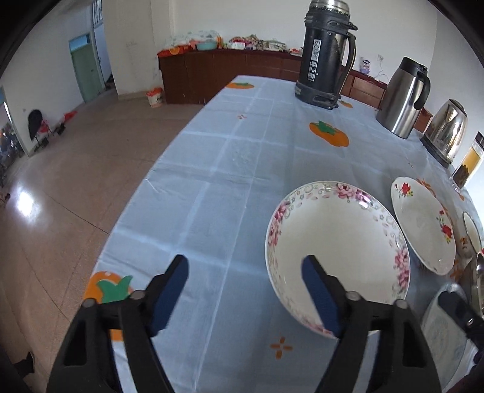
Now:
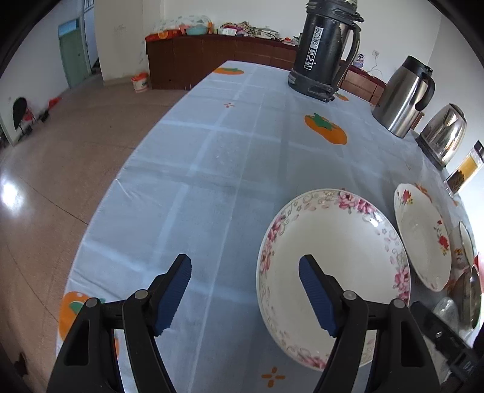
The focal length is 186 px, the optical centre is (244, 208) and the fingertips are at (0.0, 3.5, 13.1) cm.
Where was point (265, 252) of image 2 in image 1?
[273, 229]
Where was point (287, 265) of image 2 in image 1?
[292, 244]
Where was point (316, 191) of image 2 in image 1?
[316, 183]
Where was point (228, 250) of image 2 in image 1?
[243, 232]
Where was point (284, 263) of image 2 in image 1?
[290, 241]
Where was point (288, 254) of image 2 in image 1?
[293, 234]
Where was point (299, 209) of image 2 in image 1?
[302, 197]
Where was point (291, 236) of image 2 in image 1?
[295, 220]
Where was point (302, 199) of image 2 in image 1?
[304, 189]
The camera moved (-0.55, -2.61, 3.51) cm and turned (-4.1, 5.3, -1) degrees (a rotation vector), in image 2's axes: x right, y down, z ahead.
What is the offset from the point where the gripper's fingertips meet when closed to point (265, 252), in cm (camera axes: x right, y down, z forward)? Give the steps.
Same point in image 1: (273, 229)
Lens distortion: small
With the camera's turn undone = (273, 229) rotated by (4.1, -5.3, 1) degrees = (255, 216)
Parallax in y = 216 - 252 = -36 px
Pixels from centre = 216 - 208 = 8 px
Depth = (focal length * move down - pixels from centre * move ahead) / parallax = (186 * (-2.61) - 8 * 3.51) / (-36) = (-485.46 - 28.08) / (-36) = -513.54 / (-36) = 14.3 cm
Right of the camera = (x - centre x) * depth / focal length = (265 - 244) * 14.3 / 186 = 1.6 cm
Down from the camera = (y - centre y) * depth / focal length = (252 - 208) * 14.3 / 186 = 3.4 cm
From the fingertips = (right, down, depth) - fingertips = (1.6, 3.4, 14.3) - (0.0, 3.5, 13.1) = (1.6, -0.1, 1.2) cm
Is that point where the fingertips would close? maybe
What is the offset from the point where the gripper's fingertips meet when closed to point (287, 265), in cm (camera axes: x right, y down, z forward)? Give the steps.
Same point in image 1: (292, 244)
Lens distortion: small
With the camera's turn undone = (292, 244) rotated by (4.1, -5.3, 1) degrees = (273, 230)
Parallax in y = 230 - 265 = -35 px
Pixels from centre = 230 - 208 = 22 px
Depth = (focal length * move down - pixels from centre * move ahead) / parallax = (186 * (-2.61) - 22 * 3.51) / (-35) = (-485.46 - 77.22) / (-35) = -562.68 / (-35) = 16.1 cm
Right of the camera: about 3.9 cm
Down from the camera: about 5.2 cm
From the fingertips = (right, down, depth) - fingertips = (3.9, 5.2, 16.1) - (0.0, 3.5, 13.1) = (3.9, 1.7, 3.0) cm
Is that point where the fingertips would close? no
